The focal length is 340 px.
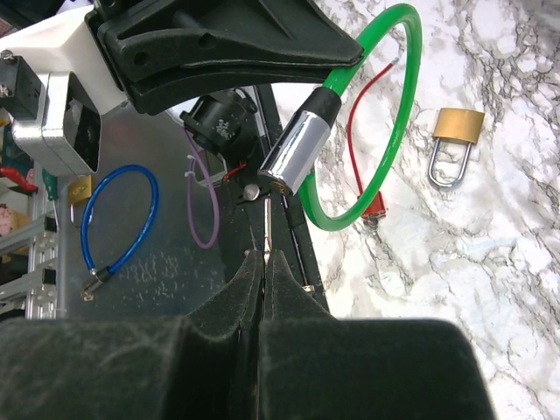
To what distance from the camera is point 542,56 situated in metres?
0.466

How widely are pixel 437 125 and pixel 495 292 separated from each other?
23.3cm

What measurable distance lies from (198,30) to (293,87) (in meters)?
0.469

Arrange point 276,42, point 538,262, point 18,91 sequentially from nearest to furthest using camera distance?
point 18,91, point 276,42, point 538,262

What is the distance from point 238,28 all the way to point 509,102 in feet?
1.465

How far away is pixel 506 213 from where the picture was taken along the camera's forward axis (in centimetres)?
42.8

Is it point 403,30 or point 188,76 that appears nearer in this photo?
point 188,76

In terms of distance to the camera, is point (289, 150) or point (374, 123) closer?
point (289, 150)

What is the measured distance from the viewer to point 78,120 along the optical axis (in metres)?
0.172

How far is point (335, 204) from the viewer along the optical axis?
1.694ft

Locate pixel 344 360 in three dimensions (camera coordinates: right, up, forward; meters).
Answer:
(0.006, -0.014, 0.032)

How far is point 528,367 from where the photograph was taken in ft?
1.239

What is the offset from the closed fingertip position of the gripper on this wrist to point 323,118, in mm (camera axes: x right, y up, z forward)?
(27, 66, 23)

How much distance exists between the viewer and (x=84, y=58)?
0.166 m

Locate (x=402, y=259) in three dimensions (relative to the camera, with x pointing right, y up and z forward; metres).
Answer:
(0.160, -0.064, 0.459)

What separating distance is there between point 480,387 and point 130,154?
768 millimetres

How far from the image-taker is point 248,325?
0.237 feet

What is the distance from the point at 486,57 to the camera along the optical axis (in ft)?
1.618

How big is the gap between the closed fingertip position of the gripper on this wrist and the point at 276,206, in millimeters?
407

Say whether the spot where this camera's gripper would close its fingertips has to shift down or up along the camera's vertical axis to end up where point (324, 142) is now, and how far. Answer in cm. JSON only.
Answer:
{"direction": "up", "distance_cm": 5.5}

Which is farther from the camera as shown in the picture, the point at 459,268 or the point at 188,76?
the point at 459,268

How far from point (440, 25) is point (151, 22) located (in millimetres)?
531

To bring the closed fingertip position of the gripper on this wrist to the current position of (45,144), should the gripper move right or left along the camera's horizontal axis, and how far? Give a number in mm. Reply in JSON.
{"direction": "left", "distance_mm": 104}

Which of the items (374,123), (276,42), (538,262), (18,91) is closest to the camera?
(18,91)

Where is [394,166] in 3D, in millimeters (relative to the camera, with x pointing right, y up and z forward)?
(163, 66, 499)

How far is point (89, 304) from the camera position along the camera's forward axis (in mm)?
640

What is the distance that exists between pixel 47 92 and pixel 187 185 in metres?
0.475
